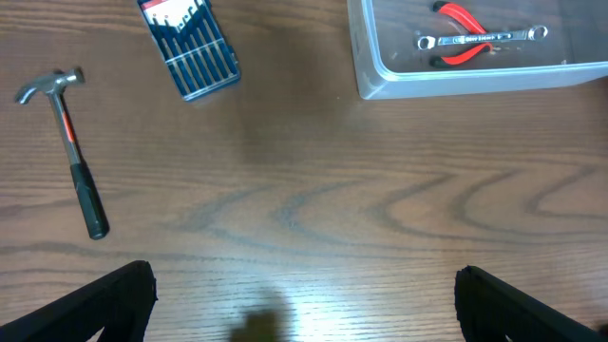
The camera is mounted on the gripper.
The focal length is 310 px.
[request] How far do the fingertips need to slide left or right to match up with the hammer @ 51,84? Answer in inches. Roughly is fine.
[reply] Left 11 inches.
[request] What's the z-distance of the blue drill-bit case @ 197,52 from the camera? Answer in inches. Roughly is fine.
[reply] 13 inches.
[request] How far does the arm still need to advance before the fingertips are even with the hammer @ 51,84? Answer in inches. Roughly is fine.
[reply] 10 inches.
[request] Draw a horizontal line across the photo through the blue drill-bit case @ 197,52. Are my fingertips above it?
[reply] No.
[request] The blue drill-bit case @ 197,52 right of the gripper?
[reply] No.
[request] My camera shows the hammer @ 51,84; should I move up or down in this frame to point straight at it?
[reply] Up.
